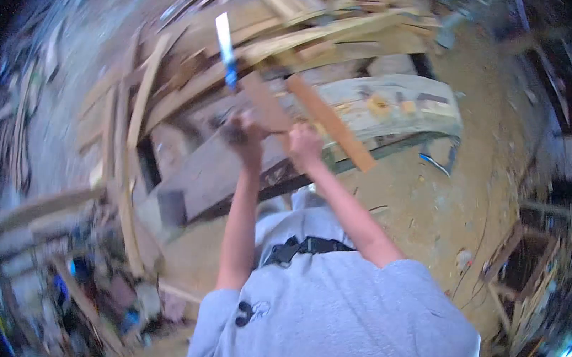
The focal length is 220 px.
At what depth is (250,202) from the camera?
0.370 metres

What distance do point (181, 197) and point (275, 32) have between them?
1.784ft

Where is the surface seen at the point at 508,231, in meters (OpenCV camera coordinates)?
(2.359, 0.525, 1.351)

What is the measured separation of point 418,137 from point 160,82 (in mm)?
881

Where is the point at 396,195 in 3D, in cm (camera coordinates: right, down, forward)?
(72.8, 10.7, 130.7)

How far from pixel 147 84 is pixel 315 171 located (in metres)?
0.580

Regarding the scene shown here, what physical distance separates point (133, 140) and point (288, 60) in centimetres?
53.6

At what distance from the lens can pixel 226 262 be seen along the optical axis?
1.145 feet

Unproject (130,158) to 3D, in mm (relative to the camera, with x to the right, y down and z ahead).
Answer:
(-488, -69, 559)

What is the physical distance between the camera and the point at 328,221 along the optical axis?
436mm

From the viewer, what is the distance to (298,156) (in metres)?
0.477

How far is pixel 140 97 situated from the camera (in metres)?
0.543

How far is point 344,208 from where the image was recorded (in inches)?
15.78

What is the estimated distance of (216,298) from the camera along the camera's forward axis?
28.0 centimetres

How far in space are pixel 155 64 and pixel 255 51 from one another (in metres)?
0.328

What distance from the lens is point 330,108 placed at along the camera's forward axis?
500mm

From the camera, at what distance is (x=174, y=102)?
57.1cm

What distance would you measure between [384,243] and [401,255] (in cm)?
4.0
